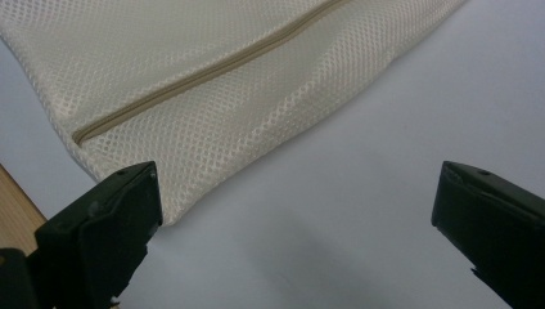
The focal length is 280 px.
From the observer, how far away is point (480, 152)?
17.6 centimetres

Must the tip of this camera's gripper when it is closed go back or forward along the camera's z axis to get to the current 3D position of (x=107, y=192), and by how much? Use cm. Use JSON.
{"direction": "back", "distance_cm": 4.3}

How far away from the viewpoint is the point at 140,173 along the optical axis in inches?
3.18

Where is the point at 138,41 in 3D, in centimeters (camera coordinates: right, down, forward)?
(-9.3, -7.8, 19.3)

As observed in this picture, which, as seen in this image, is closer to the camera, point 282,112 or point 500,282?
point 500,282

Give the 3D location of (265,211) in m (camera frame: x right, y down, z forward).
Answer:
(-0.003, 0.030, 0.148)

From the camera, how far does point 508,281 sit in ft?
0.222

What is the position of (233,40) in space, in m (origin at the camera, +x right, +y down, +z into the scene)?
(-0.027, -0.079, 0.193)

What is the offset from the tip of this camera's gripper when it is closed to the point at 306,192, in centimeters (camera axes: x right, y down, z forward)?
(1.0, 1.5, 4.2)

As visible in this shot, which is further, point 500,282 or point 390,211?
point 390,211

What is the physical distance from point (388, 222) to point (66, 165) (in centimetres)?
18.2

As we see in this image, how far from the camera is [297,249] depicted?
0.140 meters

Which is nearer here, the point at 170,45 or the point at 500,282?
the point at 500,282

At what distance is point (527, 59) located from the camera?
22.2 cm

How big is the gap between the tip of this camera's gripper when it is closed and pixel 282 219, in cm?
4.4

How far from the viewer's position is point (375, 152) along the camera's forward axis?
0.170 m

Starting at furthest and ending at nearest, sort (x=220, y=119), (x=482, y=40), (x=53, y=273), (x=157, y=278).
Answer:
(x=482, y=40)
(x=220, y=119)
(x=157, y=278)
(x=53, y=273)

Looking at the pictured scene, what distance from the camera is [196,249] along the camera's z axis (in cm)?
13.7

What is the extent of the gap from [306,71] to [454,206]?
0.128 m

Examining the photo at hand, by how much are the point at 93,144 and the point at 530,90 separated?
0.297 metres

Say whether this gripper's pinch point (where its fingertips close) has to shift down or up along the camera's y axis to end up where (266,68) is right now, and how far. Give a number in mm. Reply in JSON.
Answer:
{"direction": "up", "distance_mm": 63}

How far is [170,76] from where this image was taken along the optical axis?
0.571ft

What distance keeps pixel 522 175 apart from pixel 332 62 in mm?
138

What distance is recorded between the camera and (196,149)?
6.09 inches

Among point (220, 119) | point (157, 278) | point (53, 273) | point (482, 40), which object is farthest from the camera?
point (482, 40)

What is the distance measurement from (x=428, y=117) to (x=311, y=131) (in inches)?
3.22

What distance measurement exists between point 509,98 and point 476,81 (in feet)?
0.082
